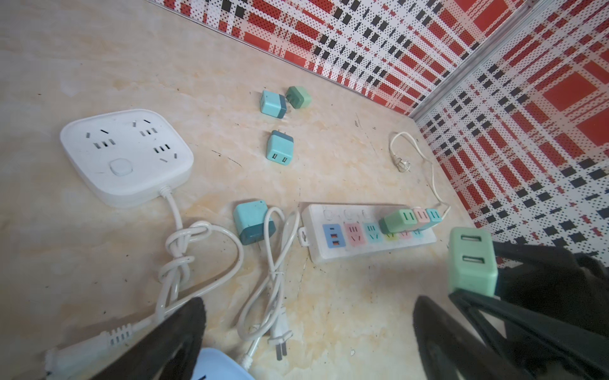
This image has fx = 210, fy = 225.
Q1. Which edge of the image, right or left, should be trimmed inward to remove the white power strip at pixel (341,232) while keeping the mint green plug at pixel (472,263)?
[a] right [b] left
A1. b

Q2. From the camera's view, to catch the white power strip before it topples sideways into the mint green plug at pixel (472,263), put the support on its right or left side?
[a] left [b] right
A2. b

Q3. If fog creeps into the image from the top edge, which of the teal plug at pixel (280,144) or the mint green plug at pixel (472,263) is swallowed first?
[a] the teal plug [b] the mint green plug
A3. a

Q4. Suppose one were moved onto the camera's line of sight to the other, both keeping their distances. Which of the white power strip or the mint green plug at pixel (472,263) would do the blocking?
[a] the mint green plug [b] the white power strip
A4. a

